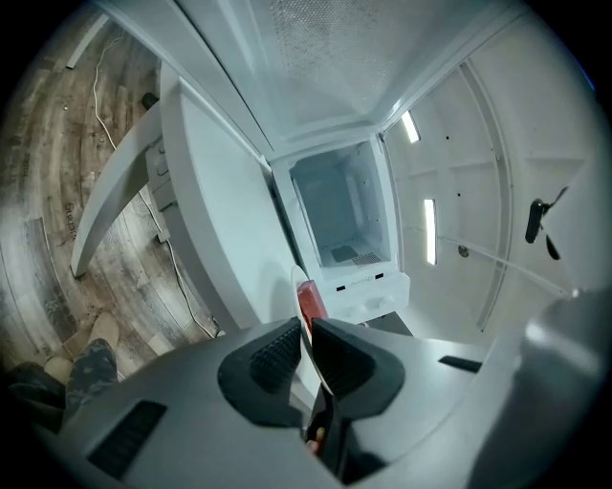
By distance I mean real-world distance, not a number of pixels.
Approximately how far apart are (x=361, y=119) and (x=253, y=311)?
0.289 meters

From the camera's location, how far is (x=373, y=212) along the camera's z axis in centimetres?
39.2

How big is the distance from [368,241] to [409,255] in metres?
4.345

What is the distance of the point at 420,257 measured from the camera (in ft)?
10.785

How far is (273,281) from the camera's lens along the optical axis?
158mm

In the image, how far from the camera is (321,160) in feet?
1.365

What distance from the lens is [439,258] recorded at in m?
2.600

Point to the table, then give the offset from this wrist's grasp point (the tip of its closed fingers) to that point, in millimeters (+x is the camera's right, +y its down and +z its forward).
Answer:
(215,219), offset (-66, -70, -27)

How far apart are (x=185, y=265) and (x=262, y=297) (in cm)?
7.9

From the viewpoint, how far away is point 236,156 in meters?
0.147

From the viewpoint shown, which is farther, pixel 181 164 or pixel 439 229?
pixel 439 229

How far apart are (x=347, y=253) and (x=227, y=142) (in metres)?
0.402

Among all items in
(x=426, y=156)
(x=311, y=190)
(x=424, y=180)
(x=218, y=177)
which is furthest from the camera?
(x=424, y=180)

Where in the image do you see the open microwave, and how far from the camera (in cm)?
[344, 210], 51.5 cm

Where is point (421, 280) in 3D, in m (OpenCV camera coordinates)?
(3.048, 0.927, 3.147)

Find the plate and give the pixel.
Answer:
(294, 278)

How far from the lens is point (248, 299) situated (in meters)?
0.093

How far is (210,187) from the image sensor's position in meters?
0.085

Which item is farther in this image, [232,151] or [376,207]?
[376,207]

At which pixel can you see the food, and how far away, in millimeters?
(309, 304), 149 millimeters

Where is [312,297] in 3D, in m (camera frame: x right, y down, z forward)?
(0.007, 0.056, 0.150)
